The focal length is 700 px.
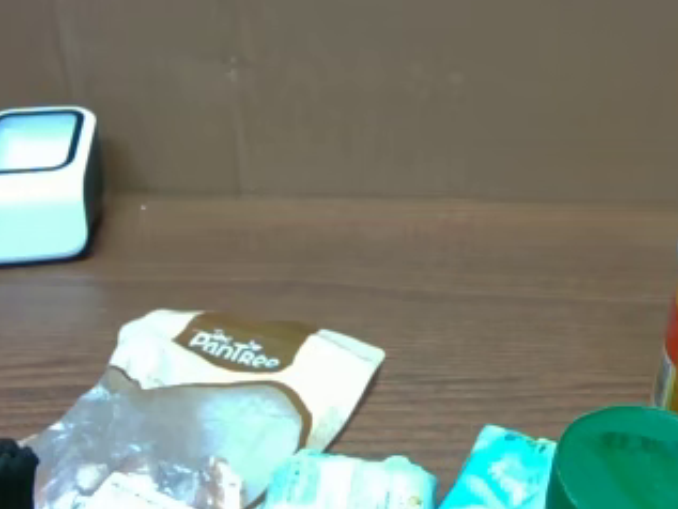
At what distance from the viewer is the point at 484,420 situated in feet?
1.209

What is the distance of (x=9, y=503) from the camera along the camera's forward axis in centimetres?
9.5

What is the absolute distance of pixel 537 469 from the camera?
0.980 feet

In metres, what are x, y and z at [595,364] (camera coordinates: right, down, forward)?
(0.154, 0.066, 0.406)

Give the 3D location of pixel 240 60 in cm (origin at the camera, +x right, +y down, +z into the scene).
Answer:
(-8.3, -16.6, 59.7)

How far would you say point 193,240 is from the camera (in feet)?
1.877

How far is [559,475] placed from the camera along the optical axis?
22.4 centimetres

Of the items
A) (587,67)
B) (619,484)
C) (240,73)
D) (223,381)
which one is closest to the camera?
(619,484)

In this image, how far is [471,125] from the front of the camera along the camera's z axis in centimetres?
59.2

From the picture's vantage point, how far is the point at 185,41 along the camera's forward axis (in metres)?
0.597

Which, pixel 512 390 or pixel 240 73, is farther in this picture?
pixel 240 73

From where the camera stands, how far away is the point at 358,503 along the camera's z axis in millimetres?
287

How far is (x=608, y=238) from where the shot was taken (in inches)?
21.64

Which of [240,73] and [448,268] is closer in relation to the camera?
[448,268]

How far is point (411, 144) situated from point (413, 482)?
0.370 metres

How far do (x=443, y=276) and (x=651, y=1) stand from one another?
0.911 feet

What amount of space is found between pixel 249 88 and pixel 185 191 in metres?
0.121

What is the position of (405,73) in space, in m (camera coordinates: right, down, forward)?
(0.057, -0.153, 0.580)

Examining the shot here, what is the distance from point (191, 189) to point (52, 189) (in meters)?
0.158

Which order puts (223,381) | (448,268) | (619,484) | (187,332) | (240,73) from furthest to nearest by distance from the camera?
(240,73), (448,268), (187,332), (223,381), (619,484)

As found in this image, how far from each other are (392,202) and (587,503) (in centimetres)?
43.2

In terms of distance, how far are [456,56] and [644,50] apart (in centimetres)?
15.4
